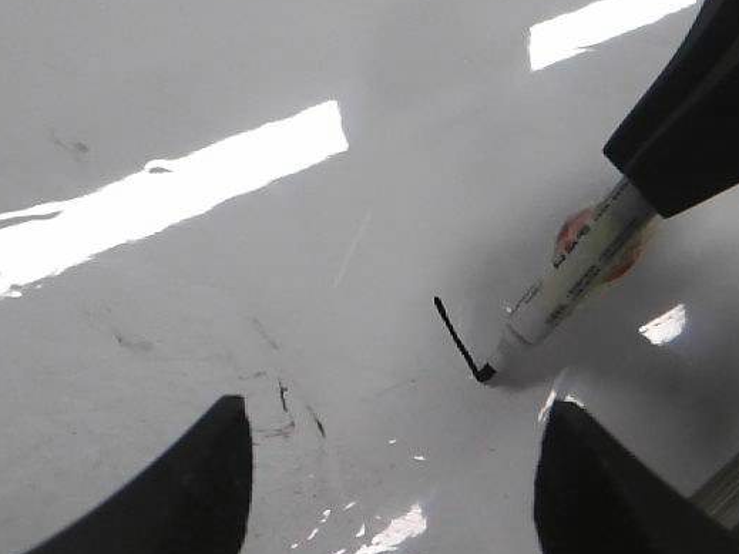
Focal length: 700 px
Before grasping the marker near (590, 251), should you move the gripper right?
Yep
Would the hand remain short of the marker near (590, 251) following a 0.2 meters forward move along its axis?
Nope
